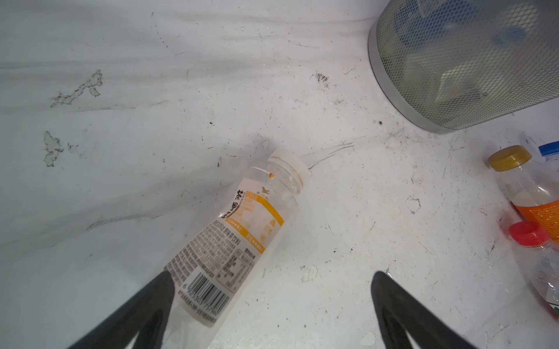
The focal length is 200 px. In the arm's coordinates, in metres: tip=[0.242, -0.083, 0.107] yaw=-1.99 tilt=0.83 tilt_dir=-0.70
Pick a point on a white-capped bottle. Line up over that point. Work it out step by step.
White-capped bottle: at (242, 238)
Where the gripper would land: (255, 273)
Offset right in the image ~ -0.011 m
Offset up in the image ~ 0.020 m
Image right, in the arm's axes = (cos(yaw), sin(yaw)) = (cos(-1.99), sin(-1.99)) = (-0.407, -0.913)
Image up, in the arm's axes = (-sin(yaw), cos(yaw)) = (0.913, -0.407)
Move = offset right * image right + offset up * image up = -0.011 * (-0.407, -0.913) + 0.020 * (0.913, -0.407) = (0.023, 0.002) m
Target = tip + move = (0.242, -0.083) + (0.023, 0.002) = (0.265, -0.081) m
Distance to move = sqrt(0.023**2 + 0.002**2) = 0.023 m
Lined up to begin with (within 0.02 m)? 0.023 >= 0.02, so no
